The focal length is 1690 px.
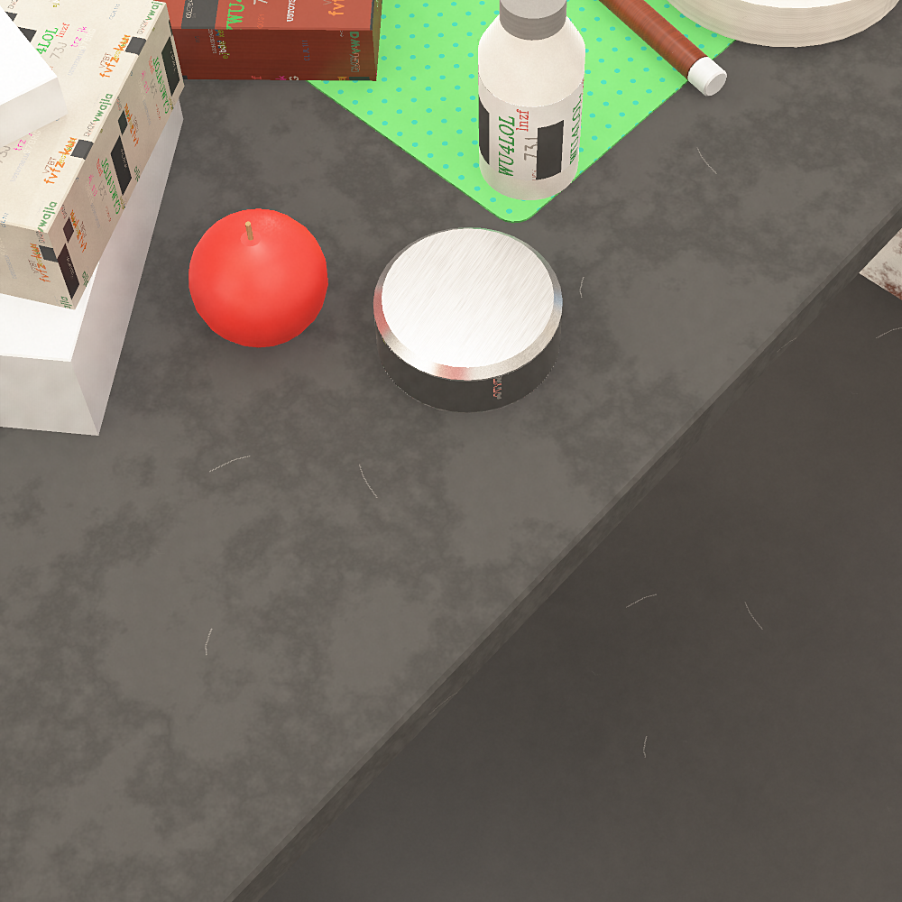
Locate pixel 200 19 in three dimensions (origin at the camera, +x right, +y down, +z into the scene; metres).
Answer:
(-0.125, -0.215, 0.844)

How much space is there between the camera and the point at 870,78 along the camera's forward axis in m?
0.87

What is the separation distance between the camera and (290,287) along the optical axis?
0.74 meters

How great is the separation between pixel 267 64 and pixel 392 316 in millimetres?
189

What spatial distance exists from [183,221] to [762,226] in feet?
0.92

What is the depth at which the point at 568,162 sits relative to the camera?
81.6cm

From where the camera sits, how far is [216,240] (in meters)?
0.75

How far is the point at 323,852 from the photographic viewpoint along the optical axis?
4.645ft

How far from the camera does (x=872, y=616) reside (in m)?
1.52

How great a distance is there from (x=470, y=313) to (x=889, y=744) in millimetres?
855

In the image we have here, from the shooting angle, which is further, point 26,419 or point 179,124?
point 179,124

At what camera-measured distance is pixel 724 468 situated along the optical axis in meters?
1.60

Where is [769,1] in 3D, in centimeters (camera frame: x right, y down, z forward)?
(16.0, -22.6, 84.8)

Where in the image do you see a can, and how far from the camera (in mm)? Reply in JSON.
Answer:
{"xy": [468, 319], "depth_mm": 748}

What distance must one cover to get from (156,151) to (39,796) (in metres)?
0.32

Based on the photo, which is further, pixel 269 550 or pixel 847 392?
pixel 847 392

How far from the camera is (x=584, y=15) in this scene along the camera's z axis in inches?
35.08

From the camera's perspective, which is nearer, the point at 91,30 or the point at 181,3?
the point at 91,30
